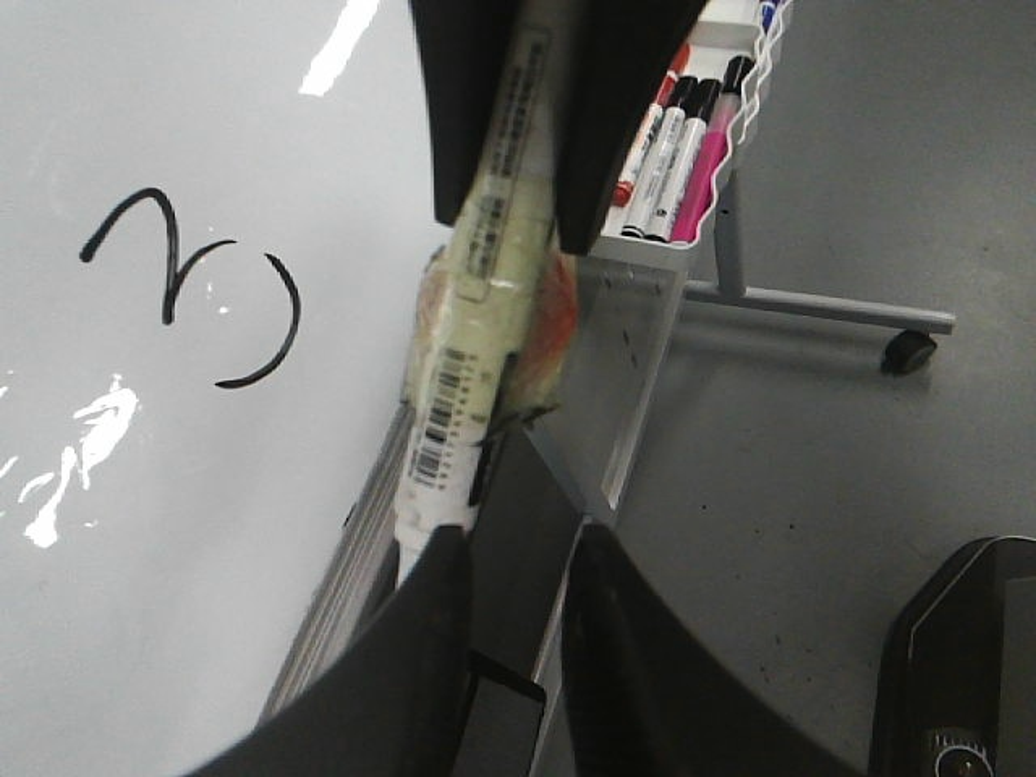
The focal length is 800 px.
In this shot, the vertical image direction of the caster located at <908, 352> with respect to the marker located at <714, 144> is down.
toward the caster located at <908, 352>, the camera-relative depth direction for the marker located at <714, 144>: farther
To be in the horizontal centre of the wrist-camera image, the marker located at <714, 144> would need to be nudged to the left.
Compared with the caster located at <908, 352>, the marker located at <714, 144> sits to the left in the photo.
